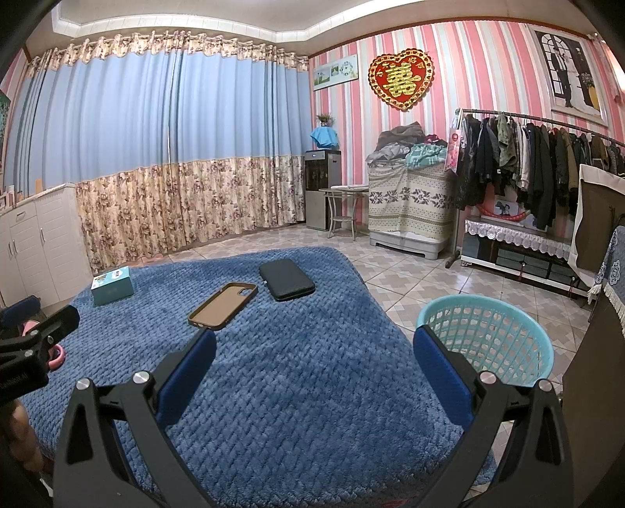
the round teal plastic basket near <484, 340> depth from viewpoint:
38 cm
farther from camera (the surface at <259, 58> vs the surface at <421, 290>):
The surface at <259, 58>
the surface at <414, 394> vs the surface at <242, 237> closest:
The surface at <414, 394>
distance to the surface at <324, 188> minus distance to the surface at <300, 329>:
254 cm
depth reading for the surface at <316, 145>:
294 cm
the surface at <414, 394> / the round teal plastic basket near <484, 340> distance:
29 cm
